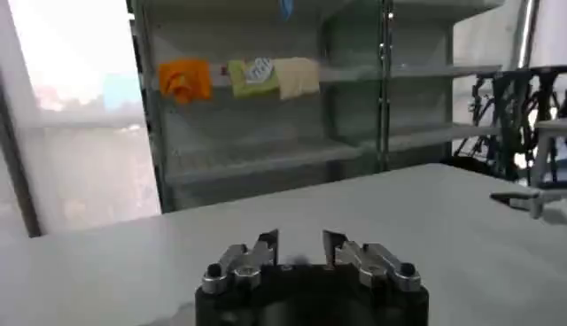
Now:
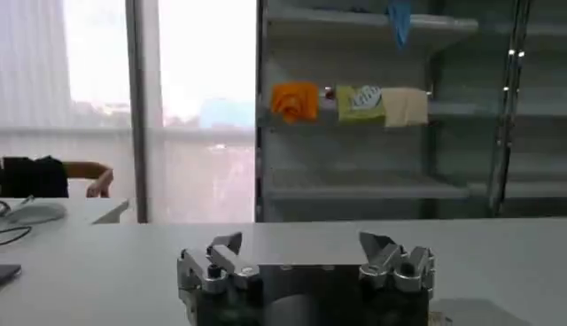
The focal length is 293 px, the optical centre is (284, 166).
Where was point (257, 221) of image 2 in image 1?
[163, 211]
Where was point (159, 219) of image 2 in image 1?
[56, 226]
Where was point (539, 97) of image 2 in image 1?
[413, 57]
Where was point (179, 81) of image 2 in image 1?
[47, 63]
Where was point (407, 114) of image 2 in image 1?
[300, 84]
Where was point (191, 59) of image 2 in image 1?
[58, 36]
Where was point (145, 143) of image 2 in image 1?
[17, 140]
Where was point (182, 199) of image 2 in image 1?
[81, 198]
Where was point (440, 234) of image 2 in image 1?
[322, 199]
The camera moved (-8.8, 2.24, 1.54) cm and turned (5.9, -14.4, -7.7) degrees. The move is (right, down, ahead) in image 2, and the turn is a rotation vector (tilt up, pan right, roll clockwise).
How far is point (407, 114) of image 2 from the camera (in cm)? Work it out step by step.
In image 1: (300, 84)
Lens distortion: small
Corrected for the turn = (300, 84) rotated by (-5.9, 14.4, 7.7) degrees = (384, 120)
Parallax in x = 384 − 407 = -23 px
Pixels from centre = 384 − 284 = 100 px
Depth = (focal length × move right − pixels from centre × move ahead) / parallax = (293 × (-8.8) − 100 × 1.54) / (-23) = (-2578.4 − 154) / (-23) = -2732.4 / (-23) = 118.8 cm
